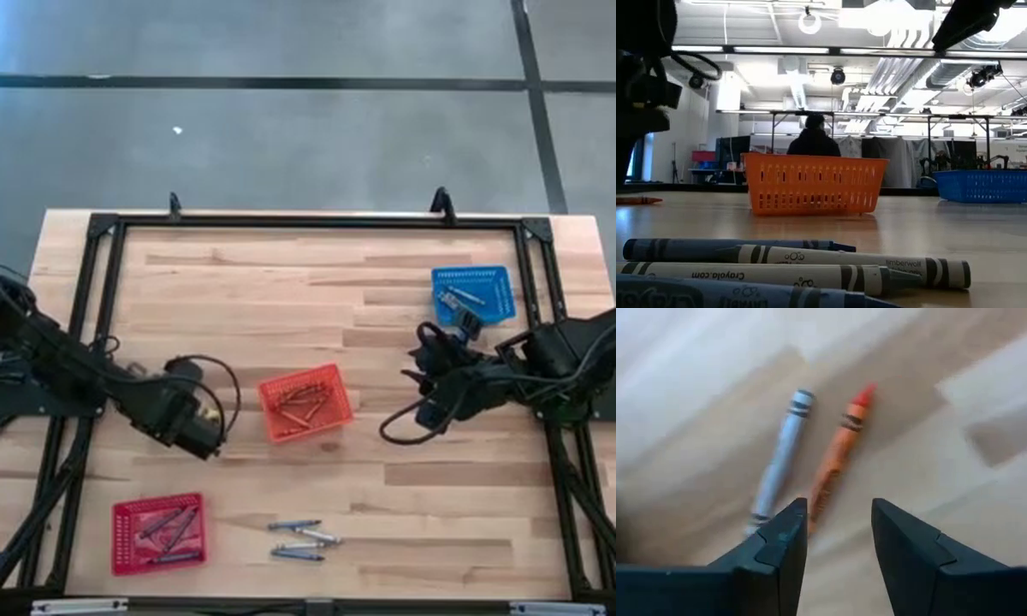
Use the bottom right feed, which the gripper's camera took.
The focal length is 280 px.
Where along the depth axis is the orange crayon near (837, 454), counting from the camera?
Maybe 13.6 cm.
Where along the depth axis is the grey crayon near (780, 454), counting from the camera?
Maybe 14.3 cm.
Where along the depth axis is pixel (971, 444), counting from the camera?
Maybe 12.1 cm.
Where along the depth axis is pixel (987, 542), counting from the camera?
Maybe 12.1 cm.
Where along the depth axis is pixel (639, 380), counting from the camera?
Maybe 16.7 cm.
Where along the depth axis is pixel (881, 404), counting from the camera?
Maybe 13.1 cm.
